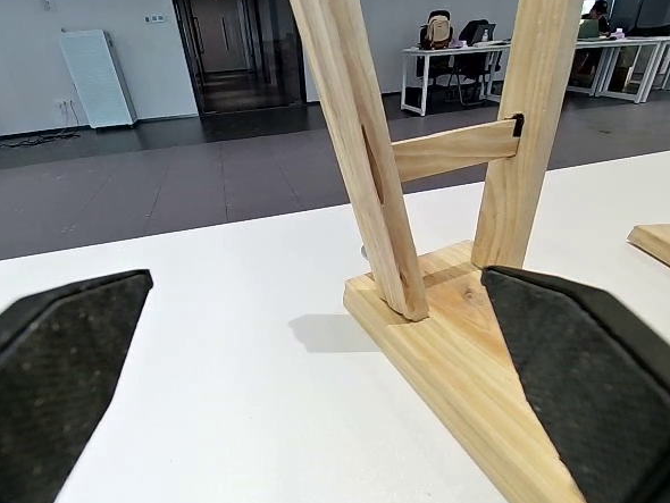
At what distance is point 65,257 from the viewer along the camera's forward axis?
16.66 inches

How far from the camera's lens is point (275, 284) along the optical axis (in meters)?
0.360

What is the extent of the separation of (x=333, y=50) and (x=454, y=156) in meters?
0.109

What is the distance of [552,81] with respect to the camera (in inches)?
9.15

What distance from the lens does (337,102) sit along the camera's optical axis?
19.9cm

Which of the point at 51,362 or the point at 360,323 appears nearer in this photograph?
the point at 51,362

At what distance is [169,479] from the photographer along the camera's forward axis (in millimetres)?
188

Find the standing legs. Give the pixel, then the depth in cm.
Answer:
[367,156], 20.9 cm

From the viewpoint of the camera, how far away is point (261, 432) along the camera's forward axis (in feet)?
0.691

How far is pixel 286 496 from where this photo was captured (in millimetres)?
177

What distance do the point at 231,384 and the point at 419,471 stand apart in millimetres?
140

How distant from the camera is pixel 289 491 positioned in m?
0.180

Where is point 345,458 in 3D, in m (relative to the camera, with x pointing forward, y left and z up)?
(0.192, -0.006, -0.120)

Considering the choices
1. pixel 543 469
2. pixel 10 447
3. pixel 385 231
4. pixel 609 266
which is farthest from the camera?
pixel 609 266

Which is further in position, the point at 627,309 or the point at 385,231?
the point at 385,231

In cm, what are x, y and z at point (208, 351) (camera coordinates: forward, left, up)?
(27.9, 10.3, -8.2)

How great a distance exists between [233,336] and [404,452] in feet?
0.553

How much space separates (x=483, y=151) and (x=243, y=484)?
264mm
